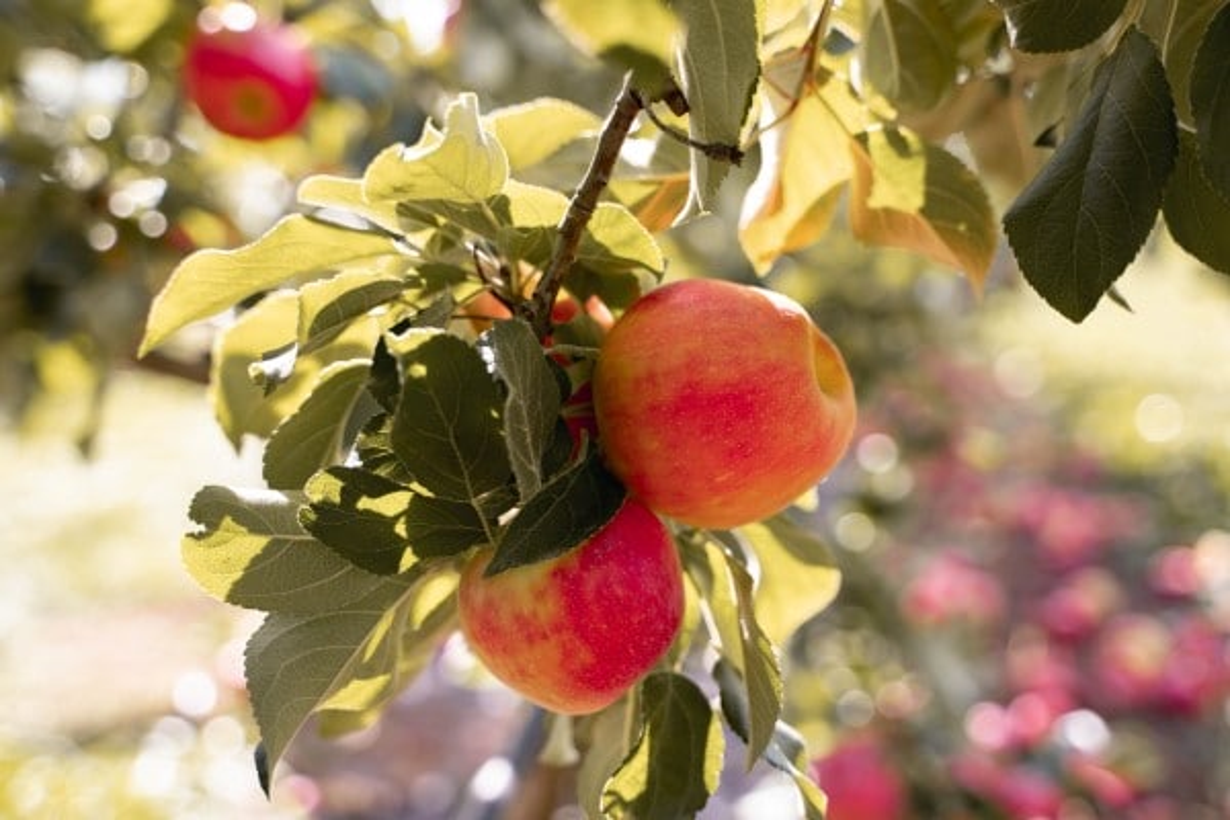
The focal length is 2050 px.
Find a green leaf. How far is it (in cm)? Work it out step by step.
Location: (1099, 183)
Edges: (1052, 306), (1155, 48)
Apparent size = √((1155 - 1052)² + (306 - 48)²) = 278 px
Real size ≈ 7.7 cm
Distance from the camera = focal length · real size / apparent size = 2050 · 7.7 / 278 = 56.8 cm
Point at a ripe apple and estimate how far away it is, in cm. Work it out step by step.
Location: (720, 402)
Edges: (595, 367), (849, 435)
Apparent size = √((849 - 595)² + (435 - 367)²) = 263 px
Real size ≈ 7.9 cm
Distance from the camera = focal length · real size / apparent size = 2050 · 7.9 / 263 = 61.6 cm
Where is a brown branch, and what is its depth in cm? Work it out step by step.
Location: (583, 208)
Edges: (534, 329), (630, 74)
Apparent size = √((630 - 534)² + (329 - 74)²) = 272 px
Real size ≈ 7.9 cm
Distance from the camera = focal length · real size / apparent size = 2050 · 7.9 / 272 = 59.5 cm
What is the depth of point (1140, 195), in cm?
56.2
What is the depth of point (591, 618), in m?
0.602
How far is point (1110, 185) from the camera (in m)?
0.563
